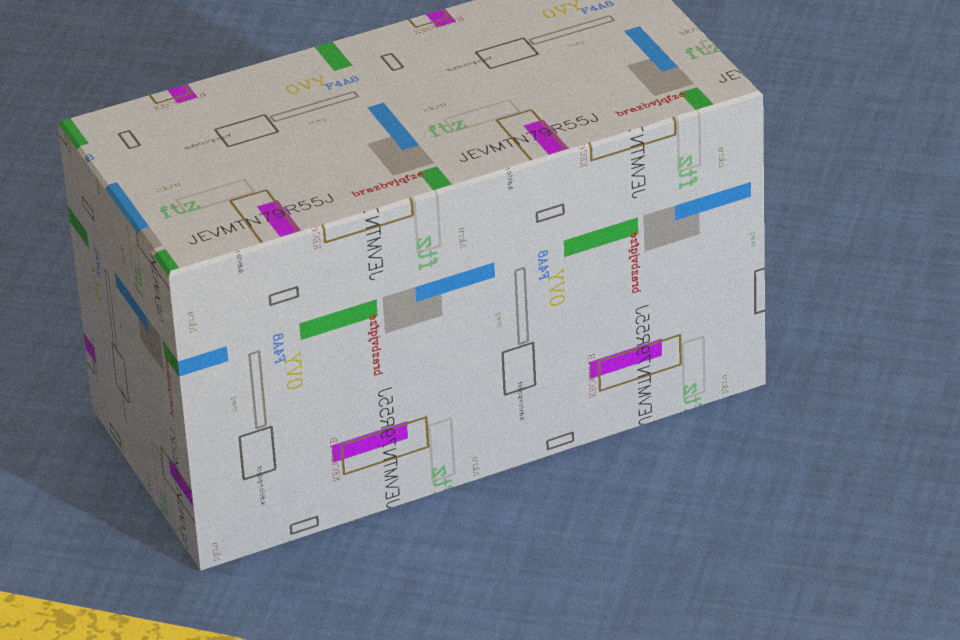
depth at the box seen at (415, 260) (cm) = 90.7
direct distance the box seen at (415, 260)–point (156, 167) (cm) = 5.7
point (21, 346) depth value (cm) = 99.4
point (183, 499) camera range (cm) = 92.2
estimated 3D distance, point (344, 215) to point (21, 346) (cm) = 12.8
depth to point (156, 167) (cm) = 91.1
